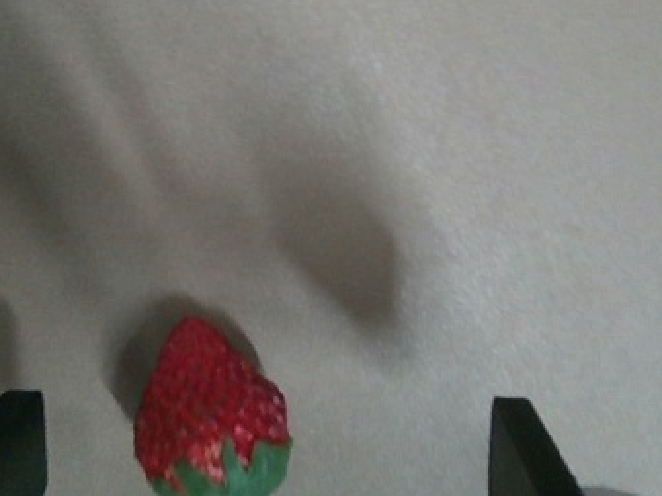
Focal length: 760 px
> how far is the strawberry @ column 213, row 440 off the gripper centerline, left or right (cm)?
Left: 0.9cm
> Estimate the distance between the camera and the strawberry @ column 213, row 440. Answer in cm.
14.3cm
